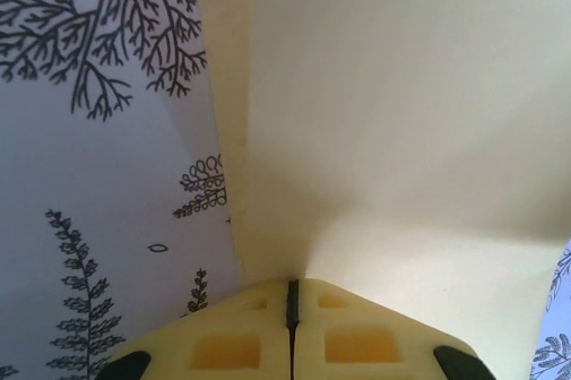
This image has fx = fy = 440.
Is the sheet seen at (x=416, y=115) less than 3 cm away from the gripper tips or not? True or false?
False.
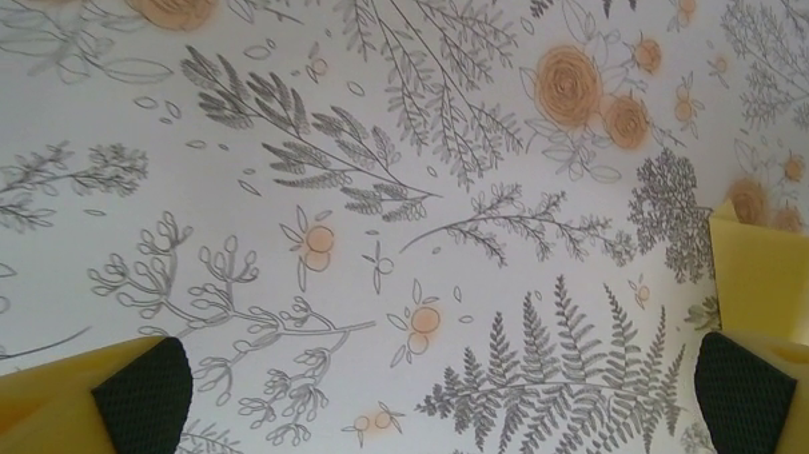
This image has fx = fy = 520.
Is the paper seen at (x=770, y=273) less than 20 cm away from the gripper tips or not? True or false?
False.
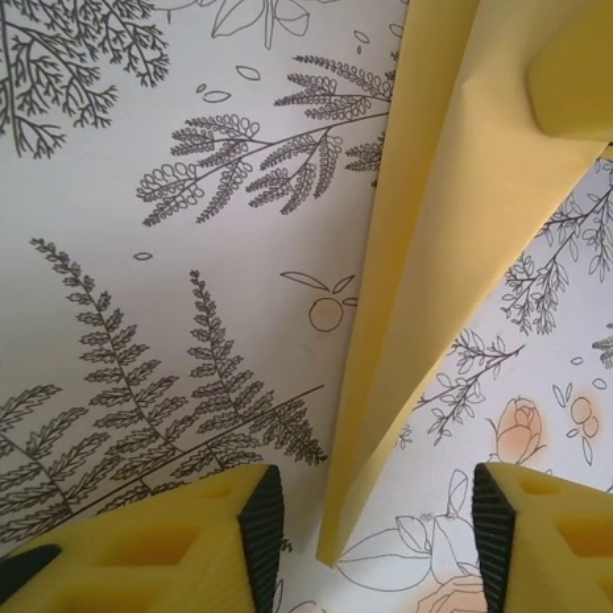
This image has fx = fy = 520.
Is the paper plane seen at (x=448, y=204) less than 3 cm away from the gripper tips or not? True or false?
False.
